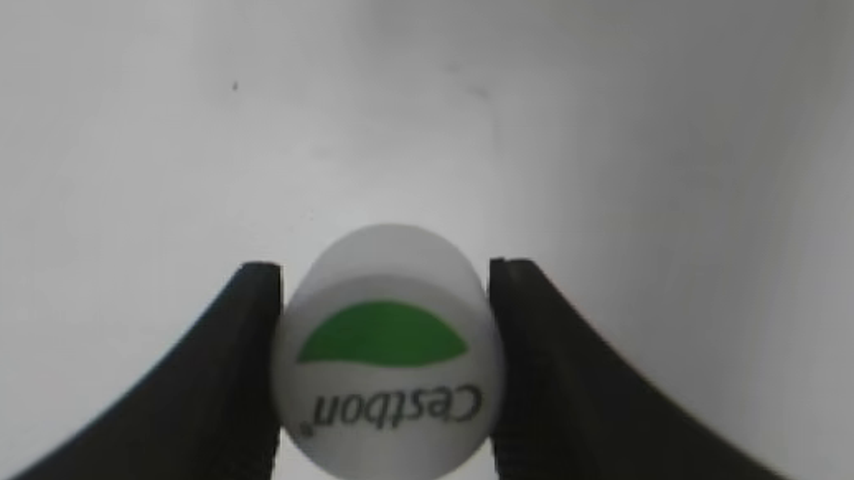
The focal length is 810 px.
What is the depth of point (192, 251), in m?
0.206
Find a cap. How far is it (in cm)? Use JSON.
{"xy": [388, 357], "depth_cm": 10.2}
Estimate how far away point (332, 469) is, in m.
0.107
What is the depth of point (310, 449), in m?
0.107
